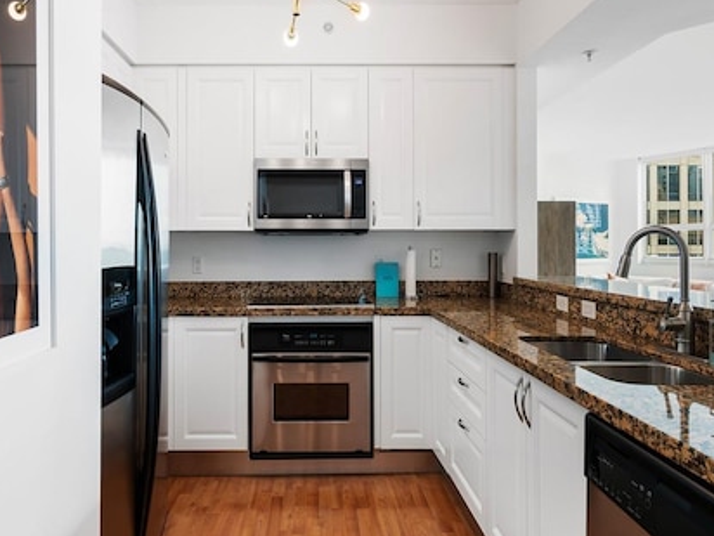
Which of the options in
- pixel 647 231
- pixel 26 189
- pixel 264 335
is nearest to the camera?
pixel 26 189

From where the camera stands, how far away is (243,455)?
9.97ft

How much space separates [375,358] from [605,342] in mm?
1276

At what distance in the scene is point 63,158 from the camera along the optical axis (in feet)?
3.19

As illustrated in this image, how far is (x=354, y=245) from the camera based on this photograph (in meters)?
3.67

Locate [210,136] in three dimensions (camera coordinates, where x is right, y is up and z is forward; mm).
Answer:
(-879, 787, 3235)

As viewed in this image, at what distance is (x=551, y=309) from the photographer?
2.93 m

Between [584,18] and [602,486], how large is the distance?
2.16 m

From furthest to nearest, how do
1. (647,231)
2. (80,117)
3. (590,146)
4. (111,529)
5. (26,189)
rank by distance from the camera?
(590,146) > (647,231) > (111,529) > (80,117) > (26,189)

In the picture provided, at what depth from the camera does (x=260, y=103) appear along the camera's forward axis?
326cm

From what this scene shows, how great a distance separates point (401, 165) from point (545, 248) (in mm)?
1404

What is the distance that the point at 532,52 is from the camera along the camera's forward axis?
10.3 feet

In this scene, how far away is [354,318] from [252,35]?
1771 mm

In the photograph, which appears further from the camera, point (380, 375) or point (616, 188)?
point (616, 188)

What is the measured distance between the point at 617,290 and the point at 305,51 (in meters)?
2.13

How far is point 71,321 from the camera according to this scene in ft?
3.43

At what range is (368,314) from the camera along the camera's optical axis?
3072 millimetres

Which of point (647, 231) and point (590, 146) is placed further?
point (590, 146)

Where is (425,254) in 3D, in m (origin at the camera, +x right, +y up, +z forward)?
(0.44, 0.10, 3.73)

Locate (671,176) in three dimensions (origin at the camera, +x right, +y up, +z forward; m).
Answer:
(4.56, 1.35, 8.44)

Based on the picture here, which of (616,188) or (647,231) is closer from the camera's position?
(647,231)

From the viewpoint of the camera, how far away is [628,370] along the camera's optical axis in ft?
6.05

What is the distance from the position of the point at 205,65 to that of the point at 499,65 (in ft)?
5.81
